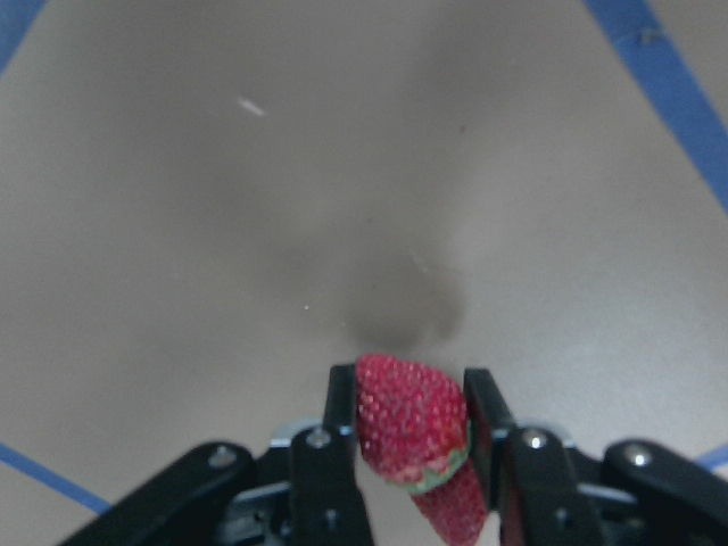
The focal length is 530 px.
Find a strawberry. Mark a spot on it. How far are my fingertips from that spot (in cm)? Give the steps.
Where the fingertips would meet: pixel (411, 400), depth ≈ 15.9 cm
Strawberry: pixel (411, 406), depth ≈ 14.0 cm
Forward = object depth − fingertip depth = 14.0 − 15.9 = -1.9 cm
Right of the fingertips ≈ -0.1 cm
Down from the fingertips ≈ -0.3 cm
Distance = √(forward² + right² + down²) = √((-1.9)² + (-0.1)² + (-0.3)²) = 1.9 cm
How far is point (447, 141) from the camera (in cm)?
12.5
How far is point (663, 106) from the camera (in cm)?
11.9
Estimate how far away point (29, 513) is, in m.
0.207
